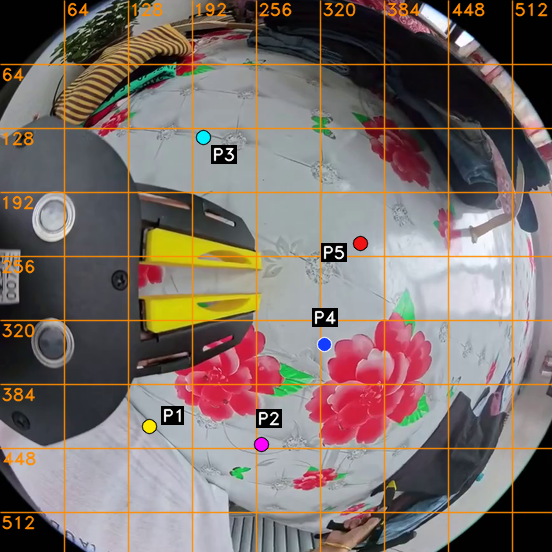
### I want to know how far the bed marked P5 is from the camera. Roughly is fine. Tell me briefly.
The bed marked P5 sits about 20 cm away.

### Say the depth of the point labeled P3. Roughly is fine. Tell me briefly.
It's 20 cm away.

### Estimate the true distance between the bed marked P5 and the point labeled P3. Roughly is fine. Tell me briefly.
I get 26 cm.

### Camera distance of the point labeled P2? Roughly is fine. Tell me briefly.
18 cm, roughly.

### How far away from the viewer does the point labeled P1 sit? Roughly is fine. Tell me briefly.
It's roughly 16 cm from the lens.

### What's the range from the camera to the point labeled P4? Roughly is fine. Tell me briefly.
Close to 19 cm.

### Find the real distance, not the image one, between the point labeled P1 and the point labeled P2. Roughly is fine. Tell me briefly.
16 cm

